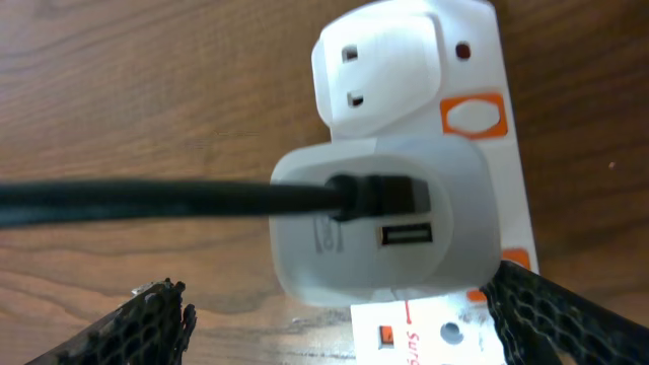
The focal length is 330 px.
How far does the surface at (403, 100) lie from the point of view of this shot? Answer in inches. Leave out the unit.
4.7
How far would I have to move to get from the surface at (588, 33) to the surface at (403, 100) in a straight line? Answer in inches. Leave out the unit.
3.1
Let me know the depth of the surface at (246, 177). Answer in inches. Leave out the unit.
7.2
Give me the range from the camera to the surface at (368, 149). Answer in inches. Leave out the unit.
3.8
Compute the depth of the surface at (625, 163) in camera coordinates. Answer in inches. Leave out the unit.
4.7
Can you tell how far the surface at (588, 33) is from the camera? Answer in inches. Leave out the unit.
4.9
